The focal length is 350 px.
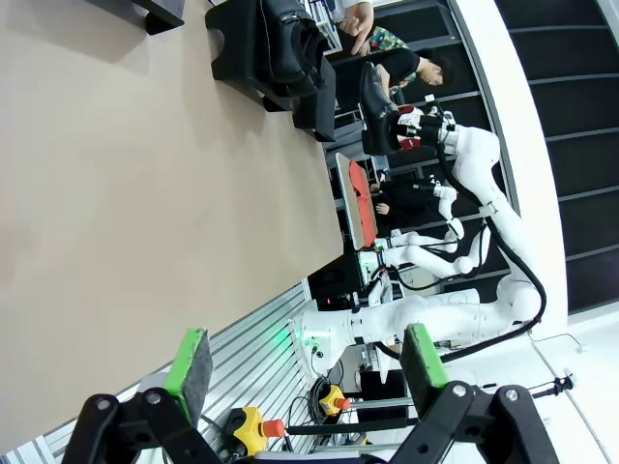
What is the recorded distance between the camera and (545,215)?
12.959ft

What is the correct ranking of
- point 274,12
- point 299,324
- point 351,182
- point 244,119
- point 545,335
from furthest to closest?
point 545,335 → point 351,182 → point 299,324 → point 244,119 → point 274,12

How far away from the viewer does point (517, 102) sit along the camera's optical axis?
391.9 cm

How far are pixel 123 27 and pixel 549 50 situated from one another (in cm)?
535.2

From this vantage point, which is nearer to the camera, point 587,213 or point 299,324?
point 299,324

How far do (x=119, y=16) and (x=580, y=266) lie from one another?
5.375 m

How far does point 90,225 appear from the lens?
0.277 metres

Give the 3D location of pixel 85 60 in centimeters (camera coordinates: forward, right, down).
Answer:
(28.1, -23.4, -18.5)

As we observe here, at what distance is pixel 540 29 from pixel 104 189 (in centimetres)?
556.1

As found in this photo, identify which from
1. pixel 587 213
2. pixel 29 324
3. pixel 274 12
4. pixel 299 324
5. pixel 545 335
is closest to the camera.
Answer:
pixel 29 324

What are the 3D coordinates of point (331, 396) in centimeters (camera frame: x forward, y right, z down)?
(104.2, 7.1, 51.0)

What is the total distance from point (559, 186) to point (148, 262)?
16.431 feet

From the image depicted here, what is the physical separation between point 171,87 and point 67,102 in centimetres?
19.1

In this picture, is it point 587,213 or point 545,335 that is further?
point 545,335

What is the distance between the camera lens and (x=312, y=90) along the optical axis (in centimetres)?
62.4

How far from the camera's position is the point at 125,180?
12.97 inches

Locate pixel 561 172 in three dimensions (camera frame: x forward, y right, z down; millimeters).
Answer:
(3792, 3381, -868)

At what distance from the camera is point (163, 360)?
33.4 centimetres

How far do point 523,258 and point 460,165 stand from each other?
12.20 inches

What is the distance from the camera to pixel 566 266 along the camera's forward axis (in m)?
3.922

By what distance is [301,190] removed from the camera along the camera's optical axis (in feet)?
2.886

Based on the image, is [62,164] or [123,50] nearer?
[62,164]

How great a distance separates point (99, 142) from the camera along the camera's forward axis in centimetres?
29.8
